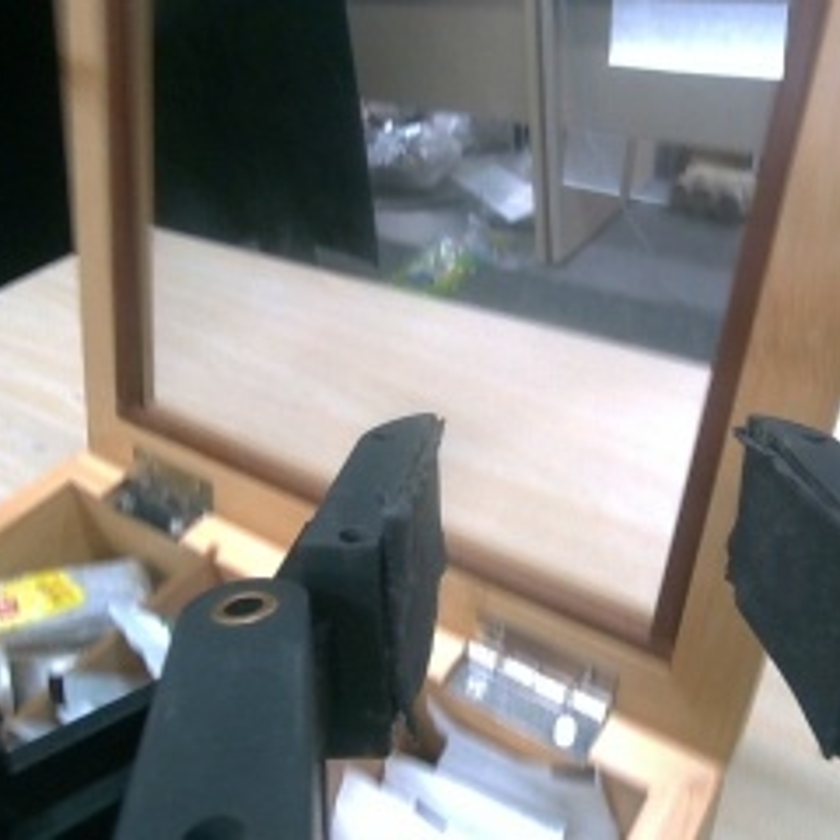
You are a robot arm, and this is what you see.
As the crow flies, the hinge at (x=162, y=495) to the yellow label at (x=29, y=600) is 5 cm.
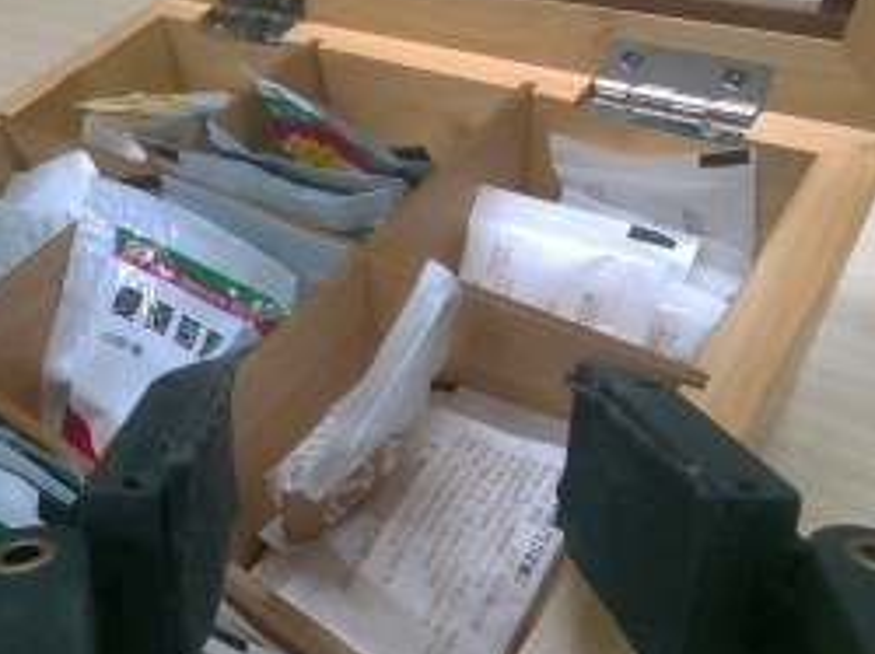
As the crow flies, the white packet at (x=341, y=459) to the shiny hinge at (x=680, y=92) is 12 cm.
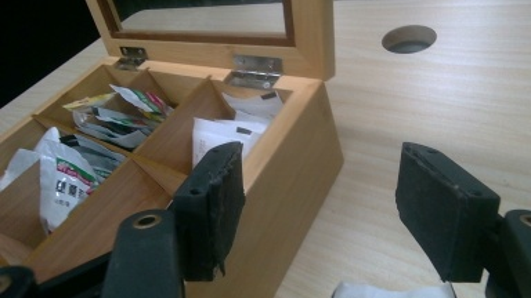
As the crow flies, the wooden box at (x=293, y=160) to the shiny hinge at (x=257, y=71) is 7 cm.
